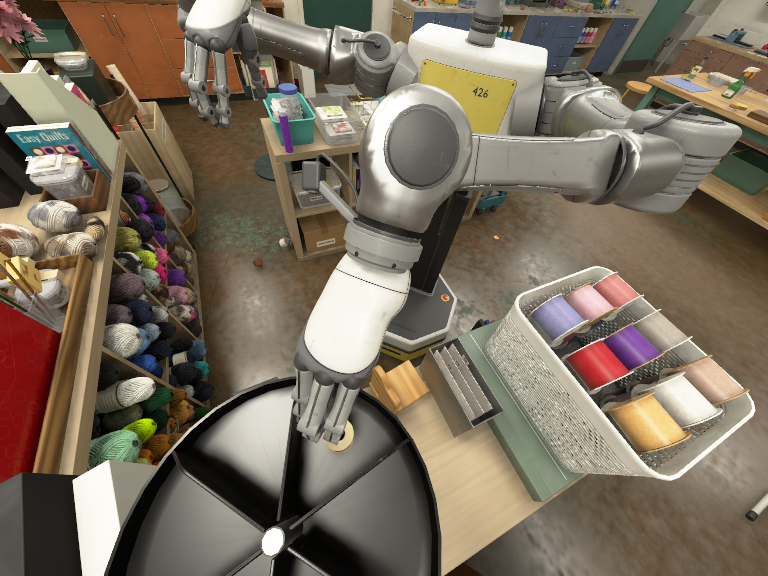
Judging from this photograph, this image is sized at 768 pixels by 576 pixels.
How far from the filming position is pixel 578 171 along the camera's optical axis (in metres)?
0.280

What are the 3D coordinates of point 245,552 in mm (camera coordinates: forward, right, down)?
(268, -133, 254)

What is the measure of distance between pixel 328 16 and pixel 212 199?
9.877 ft

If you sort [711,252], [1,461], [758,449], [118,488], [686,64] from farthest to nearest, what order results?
[686,64] → [711,252] → [758,449] → [1,461] → [118,488]

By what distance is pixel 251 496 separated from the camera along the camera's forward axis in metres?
0.292

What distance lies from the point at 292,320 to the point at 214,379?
49.0 cm

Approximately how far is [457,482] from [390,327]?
2.757 feet

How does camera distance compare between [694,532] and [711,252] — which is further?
[711,252]

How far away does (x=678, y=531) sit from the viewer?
1.248 meters

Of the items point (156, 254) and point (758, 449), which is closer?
point (156, 254)

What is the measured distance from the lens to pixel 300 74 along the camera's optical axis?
3.360m

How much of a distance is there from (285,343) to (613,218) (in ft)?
10.014

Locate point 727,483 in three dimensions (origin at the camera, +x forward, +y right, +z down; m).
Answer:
(1.381, 1.705, 0.970)

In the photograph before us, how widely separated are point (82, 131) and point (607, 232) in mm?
3408

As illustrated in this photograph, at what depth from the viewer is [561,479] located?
2.023 ft

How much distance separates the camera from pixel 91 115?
1.103m

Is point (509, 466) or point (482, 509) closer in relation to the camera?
point (482, 509)

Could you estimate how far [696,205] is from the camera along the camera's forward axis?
287.7cm

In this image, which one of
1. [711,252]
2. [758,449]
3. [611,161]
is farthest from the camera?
[711,252]

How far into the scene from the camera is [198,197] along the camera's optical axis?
7.341ft

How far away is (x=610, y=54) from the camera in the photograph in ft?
15.960

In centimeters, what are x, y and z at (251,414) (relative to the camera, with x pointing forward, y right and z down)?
(33.7, -16.1, 15.3)

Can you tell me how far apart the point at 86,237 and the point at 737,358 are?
3.423 meters
